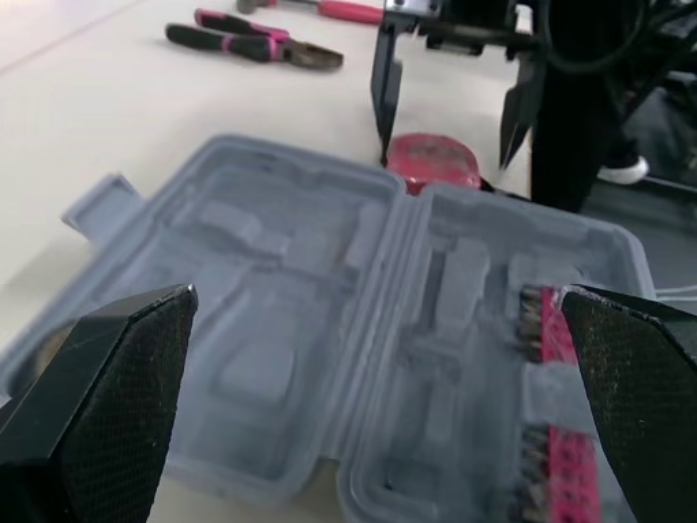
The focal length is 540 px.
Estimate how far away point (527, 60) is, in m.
0.33
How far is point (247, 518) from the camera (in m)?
0.18
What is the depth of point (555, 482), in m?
0.19
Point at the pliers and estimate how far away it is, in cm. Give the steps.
Location: (257, 43)
Edges: (171, 23), (343, 58)
Size in the image = √((343 − 171)² + (58 − 23)²) = 176 px
Actual size ≈ 15.5 cm
Distance from the camera = focal length × actual size ÷ size in the image = 540 × 15.5 ÷ 176 = 47.6 cm
